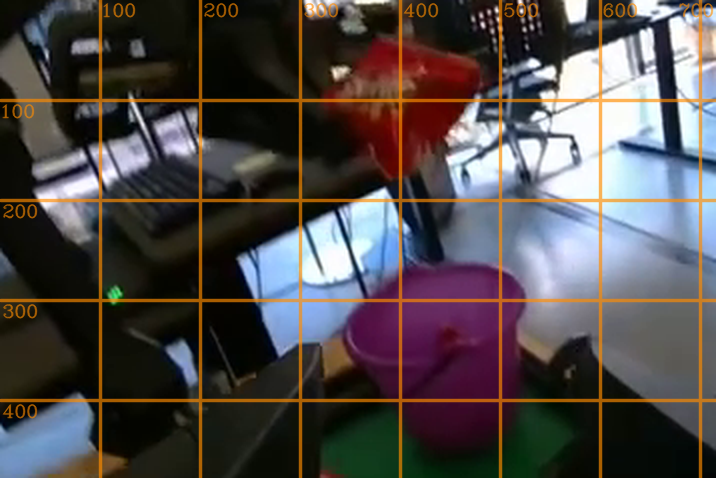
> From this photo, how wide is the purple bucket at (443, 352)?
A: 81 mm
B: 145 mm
B
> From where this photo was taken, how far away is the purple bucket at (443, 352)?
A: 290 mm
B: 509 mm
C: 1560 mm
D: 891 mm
B
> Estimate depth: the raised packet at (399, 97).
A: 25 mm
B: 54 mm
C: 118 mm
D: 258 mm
D
